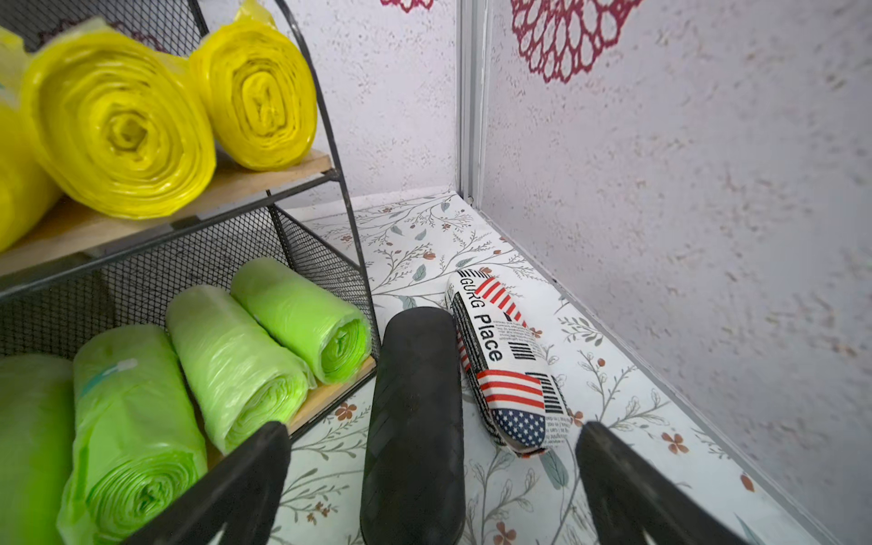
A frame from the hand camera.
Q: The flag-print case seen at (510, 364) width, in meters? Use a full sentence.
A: The flag-print case seen at (510, 364) is approximately 0.061 m in width.
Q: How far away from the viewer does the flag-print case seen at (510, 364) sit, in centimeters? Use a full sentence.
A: Along the camera's viewing axis, the flag-print case seen at (510, 364) is 21.7 cm out.
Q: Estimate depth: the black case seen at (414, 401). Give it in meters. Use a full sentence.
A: From where the picture was taken, the black case seen at (414, 401) is about 0.192 m away.
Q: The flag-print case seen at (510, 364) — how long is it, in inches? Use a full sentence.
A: The estimate for the length of the flag-print case seen at (510, 364) is 6.0 in.
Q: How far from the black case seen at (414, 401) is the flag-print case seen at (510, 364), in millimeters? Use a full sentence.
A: Measured in 3D, the distance from the flag-print case seen at (510, 364) to the black case seen at (414, 401) is 72 mm.
